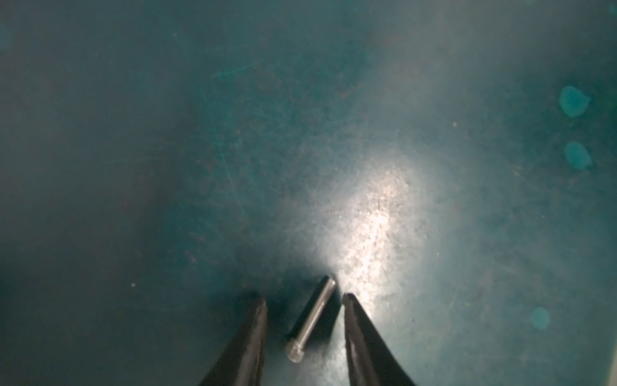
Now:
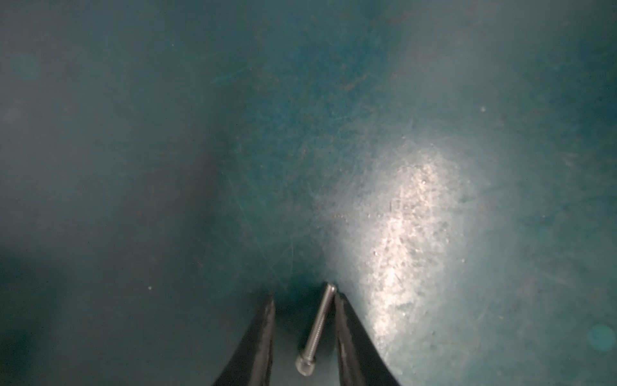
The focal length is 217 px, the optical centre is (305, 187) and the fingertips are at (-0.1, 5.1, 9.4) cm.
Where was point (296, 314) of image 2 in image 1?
[289, 307]
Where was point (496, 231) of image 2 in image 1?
[463, 229]
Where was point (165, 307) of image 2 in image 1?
[149, 306]
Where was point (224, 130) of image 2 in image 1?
[225, 123]
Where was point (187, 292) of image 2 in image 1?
[176, 288]
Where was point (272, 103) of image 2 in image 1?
[274, 102]
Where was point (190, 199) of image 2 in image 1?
[184, 191]
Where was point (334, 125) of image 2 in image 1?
[331, 128]
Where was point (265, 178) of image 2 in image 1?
[264, 174]
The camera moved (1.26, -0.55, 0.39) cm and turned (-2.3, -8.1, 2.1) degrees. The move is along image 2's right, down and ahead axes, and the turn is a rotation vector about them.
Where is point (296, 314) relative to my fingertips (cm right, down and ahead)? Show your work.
Same point in image 1: (289, 307)
Lens distortion: small
Corrected for the turn = (289, 307) rotated by (2.3, 8.1, -2.1) degrees = (324, 296)
Shift in x = 324 - 296 = 28 px
Pixels from centre = 324 - 305 = 19 px
Depth = (focal length * move right - pixels from centre * move ahead) / shift = (217 * 1.26 - 19 * 0.39) / 28 = (273.42 - 7.41) / 28 = 266.01 / 28 = 9.5 cm
Right of the camera ≈ -0.4 cm
Down from the camera ≈ 5.2 cm
Offset = (right, down, depth) - fingertips = (-0.4, 5.2, 9.5) - (-0.1, 5.1, 9.4) = (-0.3, 0.1, 0.1) cm
Between the fingers? yes
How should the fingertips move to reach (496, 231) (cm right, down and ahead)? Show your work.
Same point in image 1: (463, 229)
Lens distortion: small
Corrected for the turn = (463, 229) rotated by (2.3, 8.1, -2.1) degrees = (516, 218)
Shift in x = 516 - 496 = 20 px
Pixels from centre = 516 - 305 = 211 px
Depth = (focal length * move right - pixels from centre * move ahead) / shift = (217 * 1.26 - 211 * 0.39) / 20 = (273.42 - 82.29) / 20 = 191.13 / 20 = 9.6 cm
Right of the camera = (x - centre x) * depth / focal length = (496 - 305) * 9.6 / 217 = 8.4 cm
Down from the camera = (y - centre y) * depth / focal length = (231 - 187) * 9.6 / 217 = 1.9 cm
Offset = (right, down, depth) - fingertips = (8.4, 1.9, 9.6) - (-0.1, 5.1, 9.4) = (8.5, -3.2, 0.2) cm
Between the fingers? no
